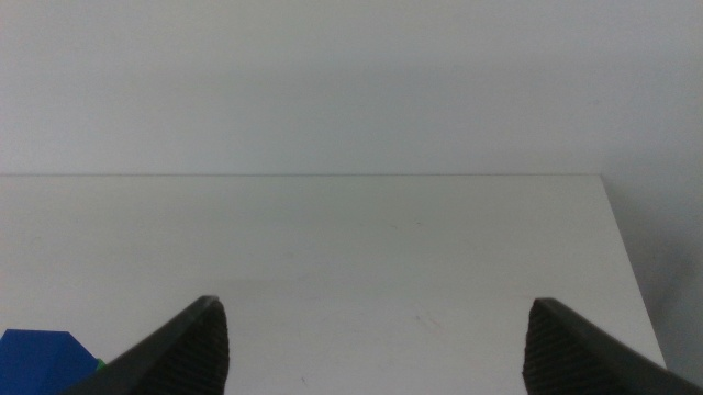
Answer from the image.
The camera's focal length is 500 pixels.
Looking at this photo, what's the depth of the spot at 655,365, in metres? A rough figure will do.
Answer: around 0.08 m
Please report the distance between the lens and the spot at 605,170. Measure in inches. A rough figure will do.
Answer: around 25 in
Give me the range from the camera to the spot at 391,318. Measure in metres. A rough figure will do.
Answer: around 0.52 m
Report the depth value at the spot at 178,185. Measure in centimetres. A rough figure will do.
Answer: around 69 cm
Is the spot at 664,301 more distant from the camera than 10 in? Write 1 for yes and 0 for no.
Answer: 1
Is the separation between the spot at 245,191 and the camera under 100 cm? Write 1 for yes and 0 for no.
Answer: 1
